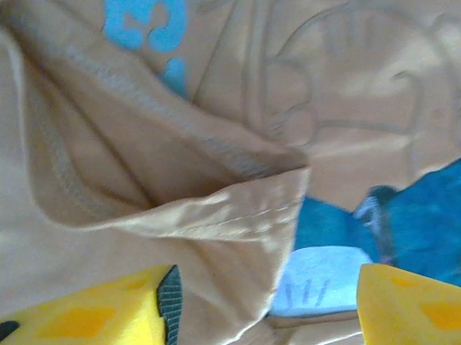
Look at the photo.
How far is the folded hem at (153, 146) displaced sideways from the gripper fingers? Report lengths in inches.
Best guess: 1.7 in to the left.
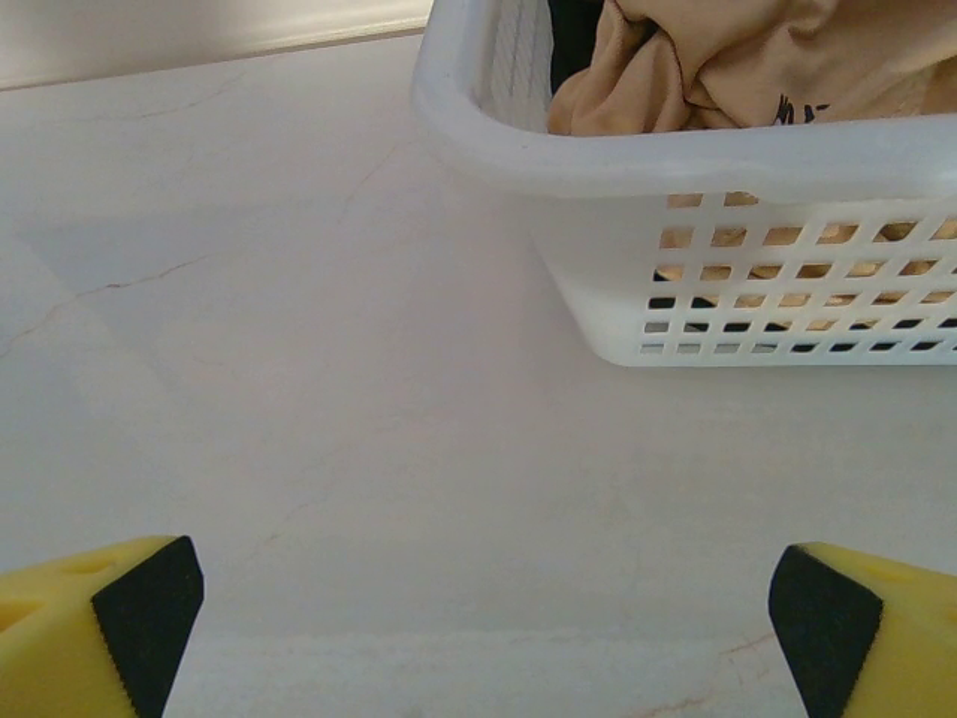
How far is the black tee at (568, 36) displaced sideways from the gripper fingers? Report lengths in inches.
Best guess: 1.2 in to the right.
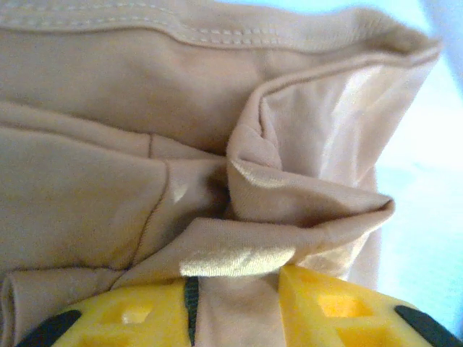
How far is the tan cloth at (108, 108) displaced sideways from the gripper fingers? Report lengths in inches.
Best guess: 1.3 in to the left.
